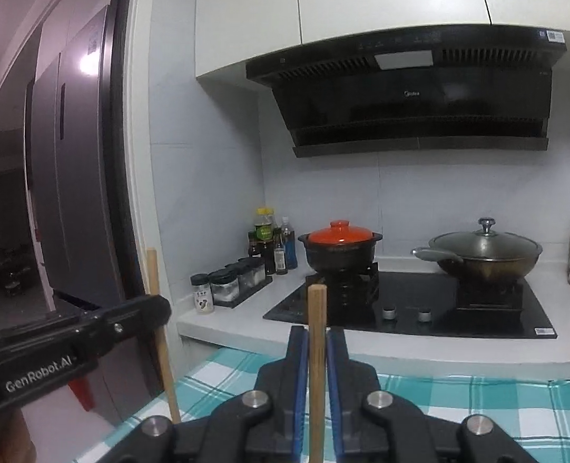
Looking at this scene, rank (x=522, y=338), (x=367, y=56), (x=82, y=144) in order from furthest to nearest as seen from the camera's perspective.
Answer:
(x=82, y=144), (x=367, y=56), (x=522, y=338)

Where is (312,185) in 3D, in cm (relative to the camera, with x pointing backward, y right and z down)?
(-122.3, 10.2, -17.6)

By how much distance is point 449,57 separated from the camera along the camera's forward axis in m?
0.682

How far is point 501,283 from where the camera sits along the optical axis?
657 millimetres

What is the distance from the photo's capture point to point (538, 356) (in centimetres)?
45.9

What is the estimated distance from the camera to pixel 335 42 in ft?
2.377

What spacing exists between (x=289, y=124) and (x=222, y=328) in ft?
2.237

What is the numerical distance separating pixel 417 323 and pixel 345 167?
0.646 meters

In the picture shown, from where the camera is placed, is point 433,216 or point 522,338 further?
point 433,216

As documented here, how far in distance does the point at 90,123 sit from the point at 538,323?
1357 mm

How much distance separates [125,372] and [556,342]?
4.402 feet

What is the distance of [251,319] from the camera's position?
842 millimetres

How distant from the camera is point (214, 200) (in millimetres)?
1044

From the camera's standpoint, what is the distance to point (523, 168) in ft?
2.780

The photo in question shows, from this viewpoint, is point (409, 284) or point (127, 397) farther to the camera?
point (127, 397)

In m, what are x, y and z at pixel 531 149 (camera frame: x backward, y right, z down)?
(-0.817, 0.802, -0.286)

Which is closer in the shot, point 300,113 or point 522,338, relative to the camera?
point 522,338

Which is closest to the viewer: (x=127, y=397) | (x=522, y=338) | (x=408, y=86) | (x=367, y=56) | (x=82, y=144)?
(x=522, y=338)

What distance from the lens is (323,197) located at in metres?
1.211

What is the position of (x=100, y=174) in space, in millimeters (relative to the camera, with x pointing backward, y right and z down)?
(-851, -555, -175)

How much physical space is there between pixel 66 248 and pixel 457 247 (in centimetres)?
135.6

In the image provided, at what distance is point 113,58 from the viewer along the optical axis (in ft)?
2.337

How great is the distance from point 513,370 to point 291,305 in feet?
1.958
